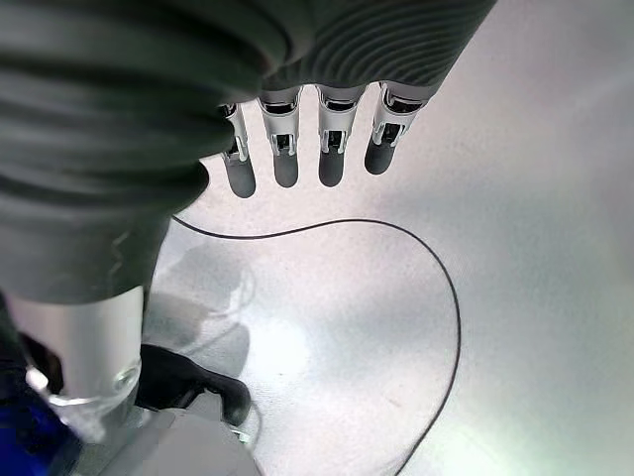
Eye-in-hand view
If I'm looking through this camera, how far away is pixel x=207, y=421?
about 27.6 centimeters

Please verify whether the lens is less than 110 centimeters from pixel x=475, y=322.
yes

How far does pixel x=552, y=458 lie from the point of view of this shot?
about 55.7 centimeters

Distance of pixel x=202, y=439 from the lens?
about 24.3 centimeters

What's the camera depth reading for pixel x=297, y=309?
about 55.1 centimeters

